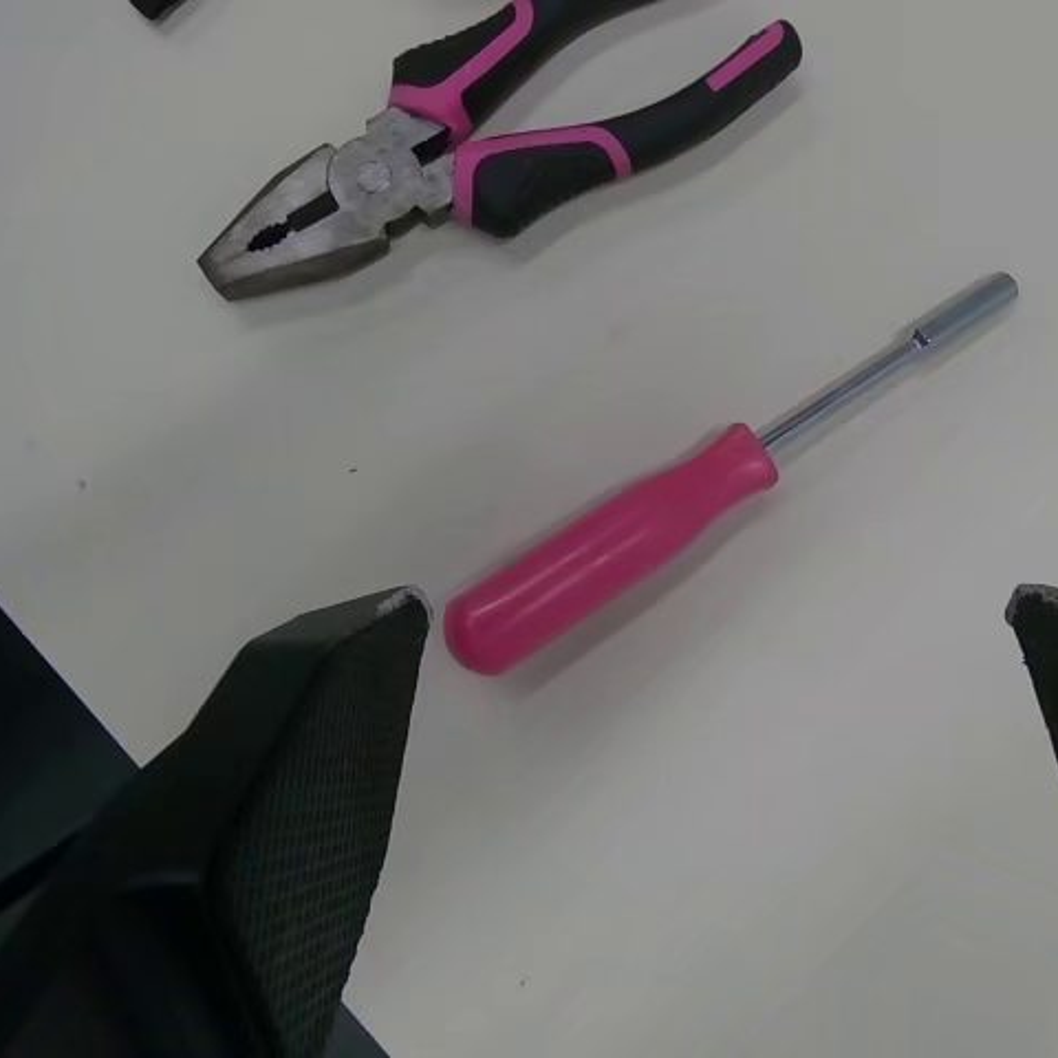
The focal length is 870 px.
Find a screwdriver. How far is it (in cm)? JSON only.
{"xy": [605, 552], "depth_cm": 19.4}
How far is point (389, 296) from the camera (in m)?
0.207
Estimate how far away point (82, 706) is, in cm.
20.4
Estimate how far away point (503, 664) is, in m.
0.191
